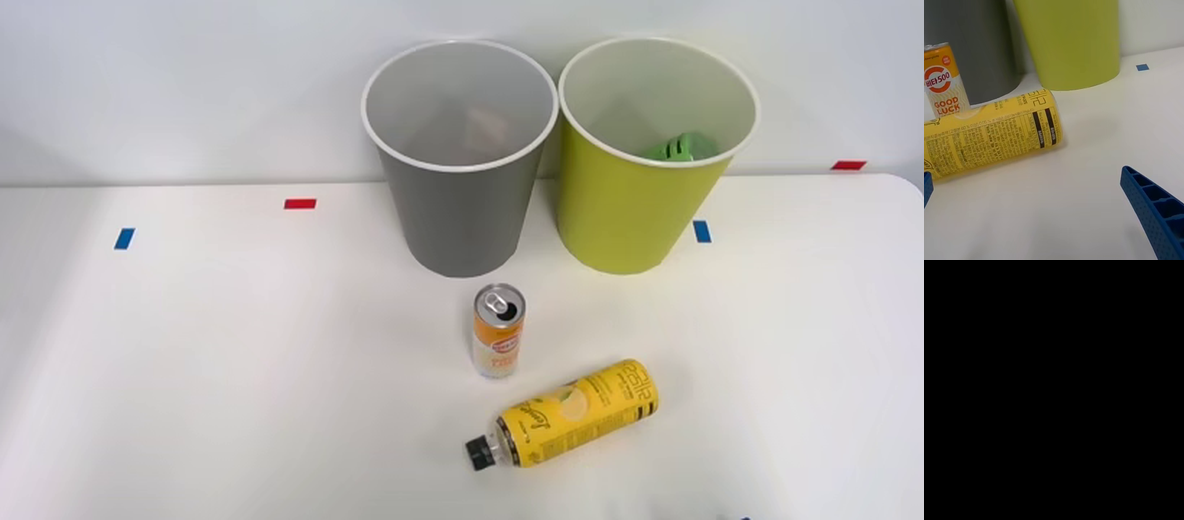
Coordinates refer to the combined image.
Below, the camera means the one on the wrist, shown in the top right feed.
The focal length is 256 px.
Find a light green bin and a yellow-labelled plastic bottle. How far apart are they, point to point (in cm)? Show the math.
Light green bin: at (1070, 8), depth ≈ 38.9 cm
Yellow-labelled plastic bottle: at (979, 136), depth ≈ 25.6 cm
Difference across the image ≈ 21.2 cm
Depth difference = 38.9 − 25.6 = 13.3 cm
Total distance = √(difference across the image² + depth difference²) = √(21.2² + 13.3²) = 25.0 cm
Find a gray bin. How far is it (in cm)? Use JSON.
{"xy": [970, 27], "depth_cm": 44.7}
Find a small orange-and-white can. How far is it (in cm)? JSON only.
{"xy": [939, 82], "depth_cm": 33.6}
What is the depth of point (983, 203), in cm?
23.0
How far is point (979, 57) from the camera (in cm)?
47.1
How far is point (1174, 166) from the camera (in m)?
0.218
